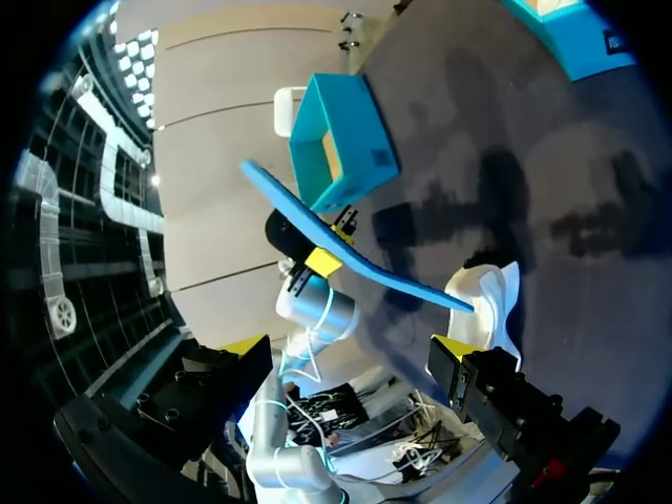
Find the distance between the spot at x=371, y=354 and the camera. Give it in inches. 36.5 inches
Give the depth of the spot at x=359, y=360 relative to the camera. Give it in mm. 2173 millimeters
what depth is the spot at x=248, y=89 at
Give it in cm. 134.2 centimeters
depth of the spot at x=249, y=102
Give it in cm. 140.9 centimeters
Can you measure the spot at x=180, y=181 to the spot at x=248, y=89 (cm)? 97.2 centimeters
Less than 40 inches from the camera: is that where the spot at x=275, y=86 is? no
